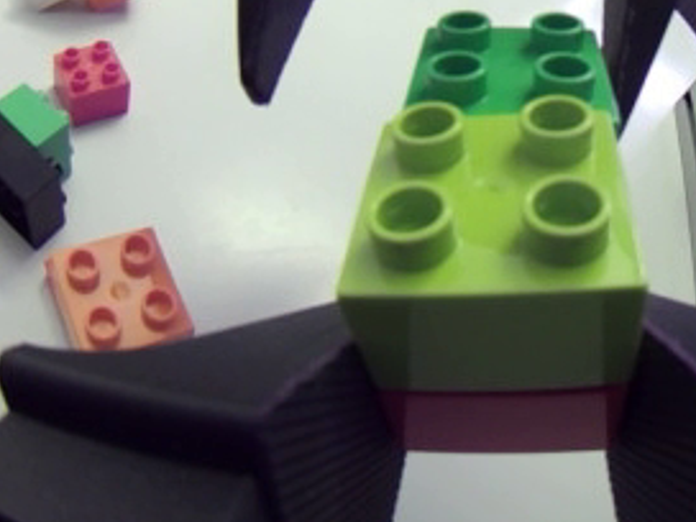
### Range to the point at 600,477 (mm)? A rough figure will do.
231

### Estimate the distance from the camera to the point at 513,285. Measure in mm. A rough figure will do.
54

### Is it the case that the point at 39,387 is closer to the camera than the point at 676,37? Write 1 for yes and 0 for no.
1

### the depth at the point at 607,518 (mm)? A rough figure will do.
220

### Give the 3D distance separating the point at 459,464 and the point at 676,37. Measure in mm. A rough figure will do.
621

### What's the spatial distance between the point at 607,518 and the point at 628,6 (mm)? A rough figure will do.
217

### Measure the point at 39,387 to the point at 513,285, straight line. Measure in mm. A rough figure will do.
48

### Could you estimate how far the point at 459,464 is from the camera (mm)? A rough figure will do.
220

